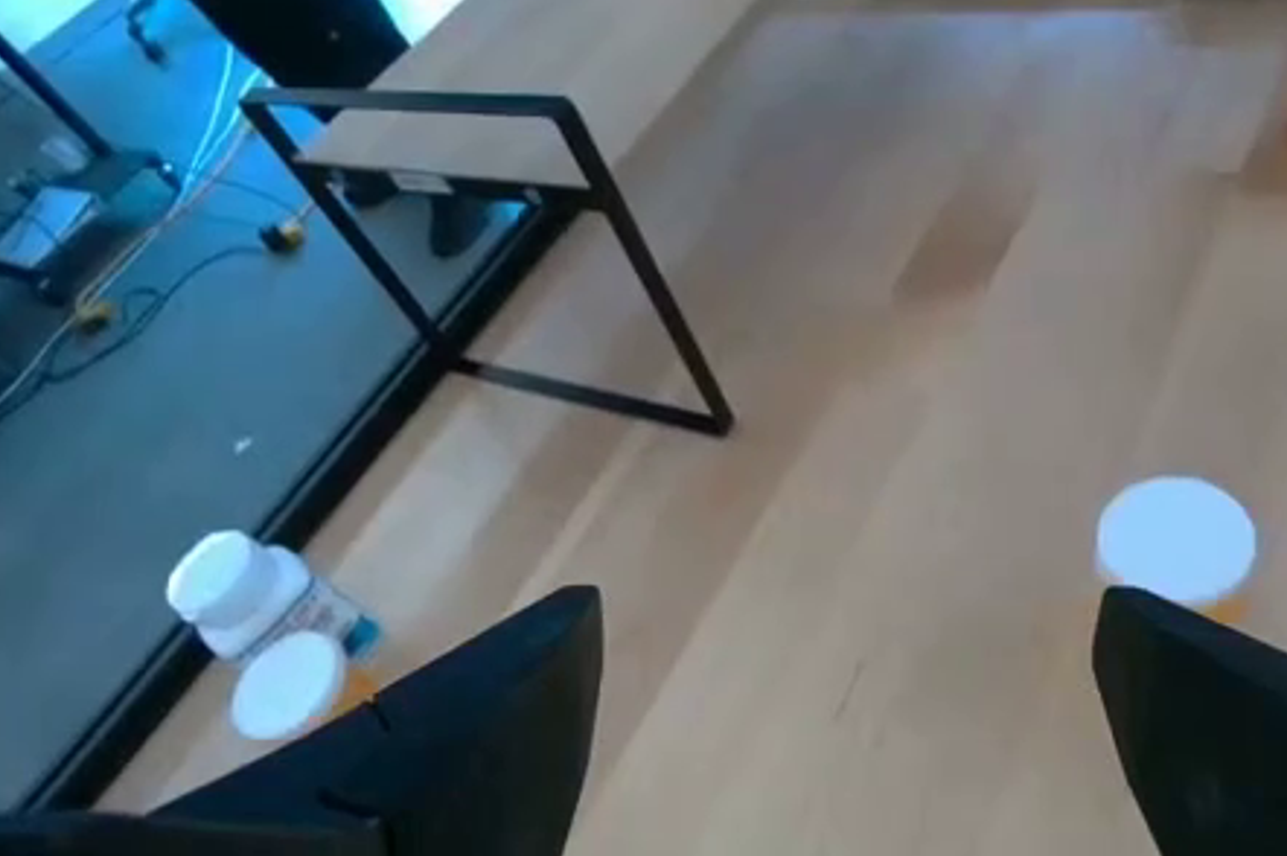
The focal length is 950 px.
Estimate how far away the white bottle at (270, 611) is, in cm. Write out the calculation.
Physical size ≈ 4.7 cm
Edge pixels: (232, 659), (306, 569)
Size in pixels = sqrt((306 - 232)^2 + (659 - 569)^2) = 117 px
Depth = focal length * physical size / size in pixels = 950 * 4.7 / 117 = 38.2 cm
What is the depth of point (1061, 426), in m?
0.405
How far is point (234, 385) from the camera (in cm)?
222.5
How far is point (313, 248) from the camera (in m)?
2.503
